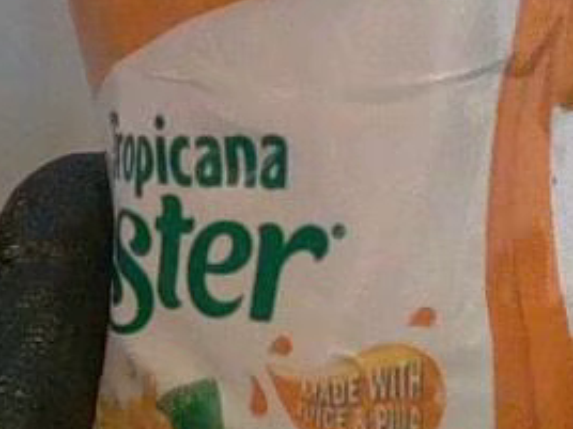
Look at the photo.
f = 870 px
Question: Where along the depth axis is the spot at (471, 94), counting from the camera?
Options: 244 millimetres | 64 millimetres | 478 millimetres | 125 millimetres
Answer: 64 millimetres

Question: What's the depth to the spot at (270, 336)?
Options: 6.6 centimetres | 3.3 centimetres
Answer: 6.6 centimetres

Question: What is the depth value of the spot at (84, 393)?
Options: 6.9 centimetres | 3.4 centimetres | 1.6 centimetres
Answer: 6.9 centimetres

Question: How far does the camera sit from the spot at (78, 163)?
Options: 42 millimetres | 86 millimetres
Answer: 86 millimetres

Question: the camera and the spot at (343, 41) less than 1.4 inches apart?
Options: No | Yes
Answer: No

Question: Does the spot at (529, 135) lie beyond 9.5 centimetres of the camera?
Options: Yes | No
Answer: No

